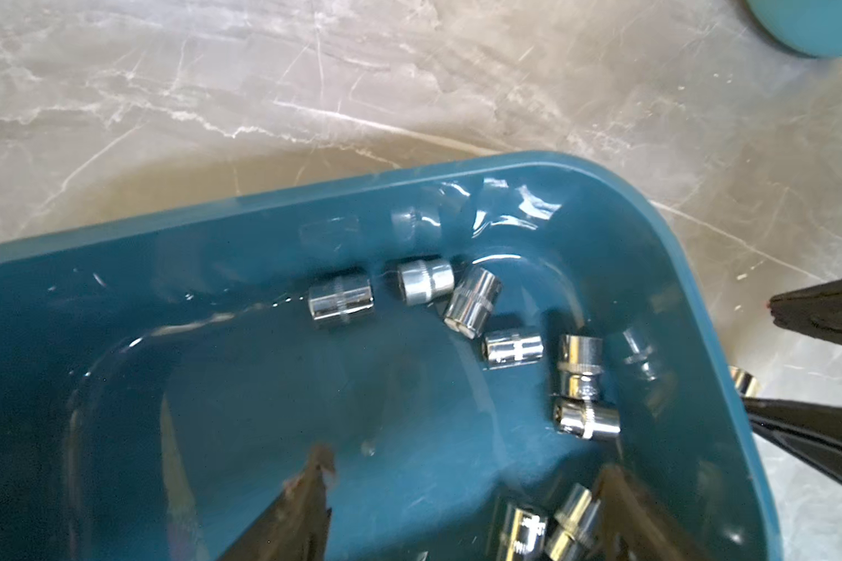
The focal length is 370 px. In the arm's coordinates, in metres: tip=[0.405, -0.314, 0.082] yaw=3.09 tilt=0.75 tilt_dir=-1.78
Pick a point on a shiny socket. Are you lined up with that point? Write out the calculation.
Shiny socket: at (524, 526)
Going straight down, the gripper lands at: (434, 448)
Offset right in the image ~ 0.034 m
Offset up in the image ~ -0.025 m
Image right, in the arm's axes = (cos(yaw), sin(yaw)) = (cos(3.09), sin(3.09)) = (-0.999, 0.052)
Image up, in the arm's axes = (-sin(yaw), cos(yaw)) = (-0.052, -0.999)
Move = offset right * image right + offset up * image up = 0.034 * (-0.999, 0.052) + (-0.025) * (-0.052, -0.999) = (-0.033, 0.027) m
Goal = tip + move = (0.405, -0.314) + (-0.033, 0.027) = (0.372, -0.287) m
Length of the move = sqrt((-0.033)**2 + 0.027**2) = 0.043 m
Lined up (within 0.02 m)? 0.043 >= 0.02, so no
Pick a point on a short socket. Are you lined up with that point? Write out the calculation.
Short socket: at (468, 311)
Going straight down, the gripper lands at: (434, 448)
Offset right in the image ~ 0.012 m
Offset up in the image ~ 0.054 m
Image right, in the arm's axes = (cos(yaw), sin(yaw)) = (cos(3.09), sin(3.09)) = (-0.999, 0.052)
Image up, in the arm's axes = (-sin(yaw), cos(yaw)) = (-0.052, -0.999)
Move = offset right * image right + offset up * image up = 0.012 * (-0.999, 0.052) + 0.054 * (-0.052, -0.999) = (-0.015, -0.053) m
Goal = tip + move = (0.405, -0.314) + (-0.015, -0.053) = (0.390, -0.367) m
Length of the move = sqrt((-0.015)**2 + (-0.053)**2) = 0.055 m
Lined up (within 0.02 m)? 0.055 >= 0.02, so no
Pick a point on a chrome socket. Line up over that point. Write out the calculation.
Chrome socket: at (509, 346)
Going straight down, the gripper lands at: (434, 448)
Offset right in the image ~ 0.031 m
Offset up in the image ~ 0.040 m
Image right, in the arm's axes = (cos(yaw), sin(yaw)) = (cos(3.09), sin(3.09)) = (-0.999, 0.052)
Image up, in the arm's axes = (-sin(yaw), cos(yaw)) = (-0.052, -0.999)
Move = offset right * image right + offset up * image up = 0.031 * (-0.999, 0.052) + 0.040 * (-0.052, -0.999) = (-0.033, -0.038) m
Goal = tip + move = (0.405, -0.314) + (-0.033, -0.038) = (0.372, -0.352) m
Length of the move = sqrt((-0.033)**2 + (-0.038)**2) = 0.050 m
Lined up before the move (within 0.02 m)? 0.050 >= 0.02, so no
